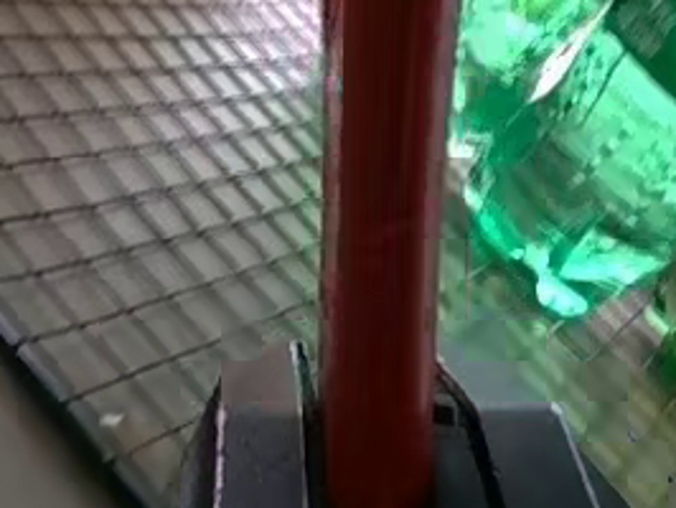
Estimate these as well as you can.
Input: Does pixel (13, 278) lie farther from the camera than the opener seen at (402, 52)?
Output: Yes
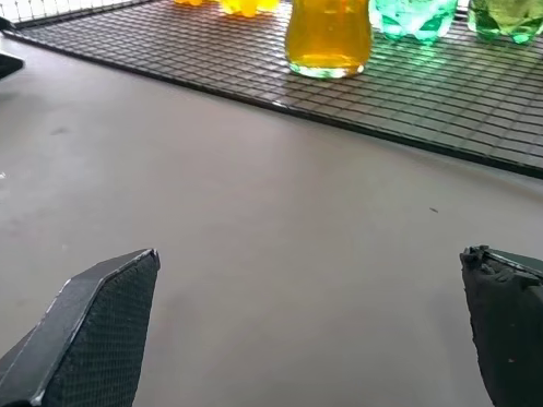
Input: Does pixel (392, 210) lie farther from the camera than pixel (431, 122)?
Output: No
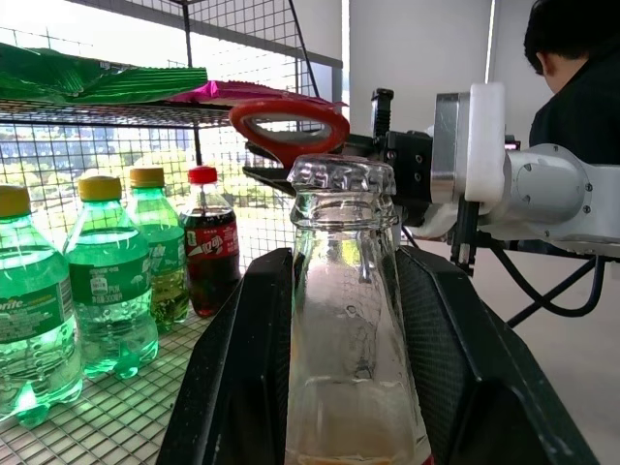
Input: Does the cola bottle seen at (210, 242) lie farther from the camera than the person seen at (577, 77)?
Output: No
